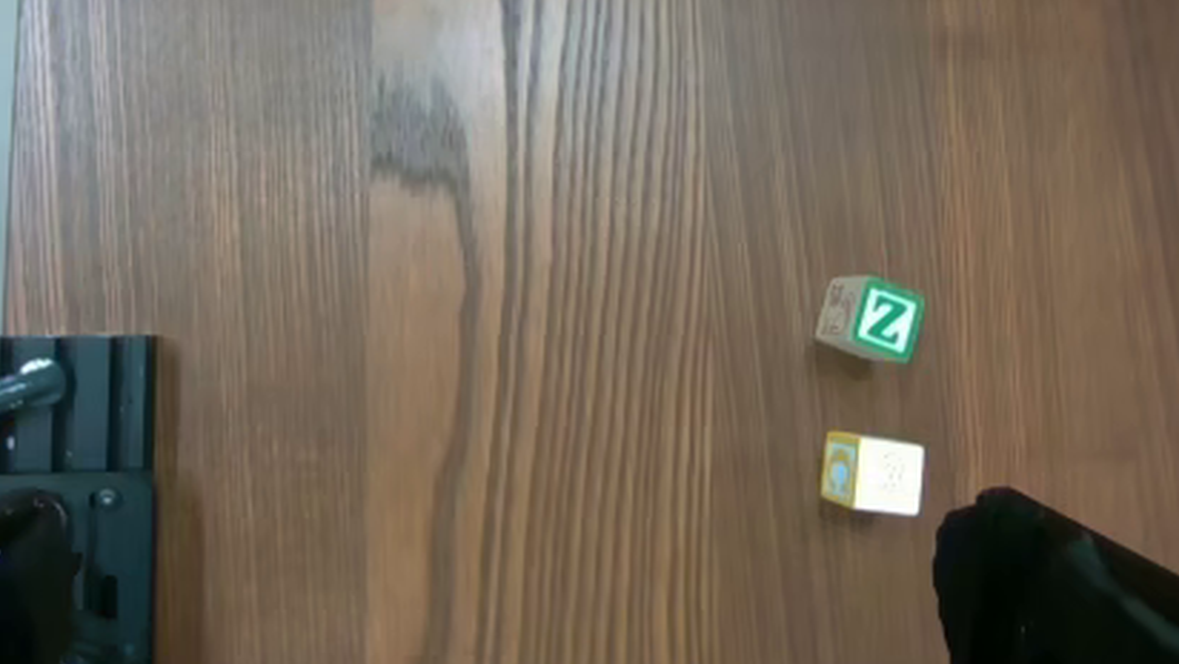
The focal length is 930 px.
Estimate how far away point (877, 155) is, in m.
0.44
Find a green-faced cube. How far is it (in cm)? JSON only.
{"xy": [871, 313], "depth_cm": 39.8}
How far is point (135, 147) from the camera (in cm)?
38.3
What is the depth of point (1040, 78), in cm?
46.4
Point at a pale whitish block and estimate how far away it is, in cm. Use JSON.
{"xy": [871, 465], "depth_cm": 39.1}
